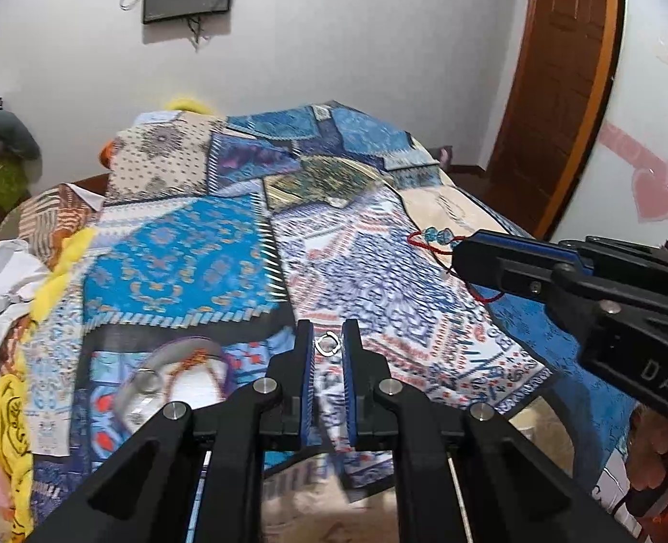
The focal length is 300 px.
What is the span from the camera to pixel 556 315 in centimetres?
7.5

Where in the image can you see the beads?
[435,235]

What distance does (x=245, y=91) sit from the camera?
119.2 centimetres

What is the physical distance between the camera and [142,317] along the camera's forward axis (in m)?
0.229

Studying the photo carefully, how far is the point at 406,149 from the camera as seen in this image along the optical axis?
2.354 ft

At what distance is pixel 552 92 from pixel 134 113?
2392mm

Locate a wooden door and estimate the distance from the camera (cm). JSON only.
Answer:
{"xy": [555, 90], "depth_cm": 119.0}

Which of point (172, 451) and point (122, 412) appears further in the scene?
point (122, 412)

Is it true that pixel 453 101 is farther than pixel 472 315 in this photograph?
Yes

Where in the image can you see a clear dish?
(161, 378)

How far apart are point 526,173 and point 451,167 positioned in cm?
60.3

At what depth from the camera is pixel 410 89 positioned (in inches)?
57.81

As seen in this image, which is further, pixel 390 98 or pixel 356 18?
pixel 390 98

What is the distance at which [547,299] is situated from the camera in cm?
8.2

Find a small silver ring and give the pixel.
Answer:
[328, 345]

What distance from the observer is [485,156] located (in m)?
2.011

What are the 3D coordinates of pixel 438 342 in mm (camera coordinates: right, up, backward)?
(80, -55, -213)

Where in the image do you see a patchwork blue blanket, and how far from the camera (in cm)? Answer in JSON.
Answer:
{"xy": [185, 253], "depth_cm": 29.5}

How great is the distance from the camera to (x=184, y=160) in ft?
1.662

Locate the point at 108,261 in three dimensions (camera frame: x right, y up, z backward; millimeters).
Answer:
(-245, 7, -253)

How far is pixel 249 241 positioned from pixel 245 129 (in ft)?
1.544

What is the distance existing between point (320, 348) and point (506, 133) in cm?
225.6
